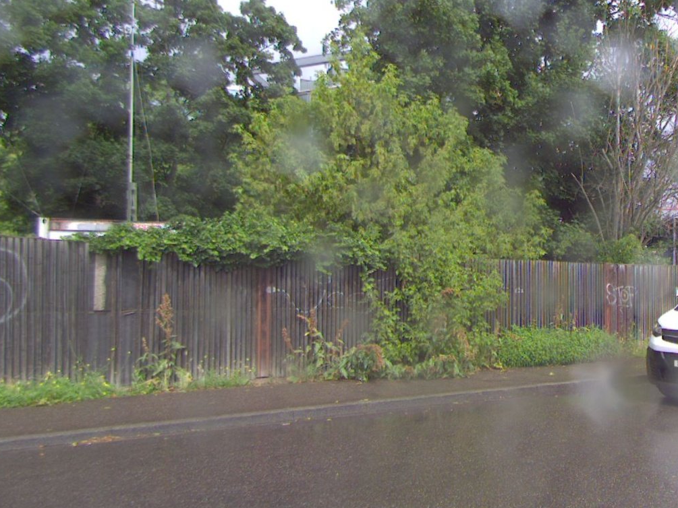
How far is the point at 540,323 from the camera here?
43.6 ft

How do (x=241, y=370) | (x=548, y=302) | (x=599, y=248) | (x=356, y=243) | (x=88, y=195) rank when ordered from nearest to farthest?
(x=241, y=370) → (x=356, y=243) → (x=548, y=302) → (x=599, y=248) → (x=88, y=195)

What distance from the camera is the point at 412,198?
46.6 feet

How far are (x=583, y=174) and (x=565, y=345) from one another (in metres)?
6.43

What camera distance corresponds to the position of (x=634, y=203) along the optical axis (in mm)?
15764

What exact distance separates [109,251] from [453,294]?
5445 mm

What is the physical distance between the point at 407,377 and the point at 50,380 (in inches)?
193

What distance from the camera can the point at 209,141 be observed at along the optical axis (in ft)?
91.5

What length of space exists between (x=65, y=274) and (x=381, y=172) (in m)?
6.07

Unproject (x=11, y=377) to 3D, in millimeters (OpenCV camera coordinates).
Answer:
(-4044, 1508, 9120)

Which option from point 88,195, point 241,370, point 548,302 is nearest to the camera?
point 241,370

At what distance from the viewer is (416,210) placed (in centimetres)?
1364

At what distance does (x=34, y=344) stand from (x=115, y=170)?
1679cm

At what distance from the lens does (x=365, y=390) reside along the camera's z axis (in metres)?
10.7

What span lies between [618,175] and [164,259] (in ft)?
36.2

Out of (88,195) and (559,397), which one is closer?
(559,397)

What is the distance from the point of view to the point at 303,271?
36.7 ft

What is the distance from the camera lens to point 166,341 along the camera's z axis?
10076 millimetres

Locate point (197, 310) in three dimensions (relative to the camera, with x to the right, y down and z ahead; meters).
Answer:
(-2.06, 0.82, 10.37)

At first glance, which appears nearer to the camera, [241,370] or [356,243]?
[241,370]

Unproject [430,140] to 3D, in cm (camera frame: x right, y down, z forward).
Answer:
(205, -244, 1475)

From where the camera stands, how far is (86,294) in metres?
9.75

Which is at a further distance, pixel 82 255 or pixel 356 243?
pixel 356 243
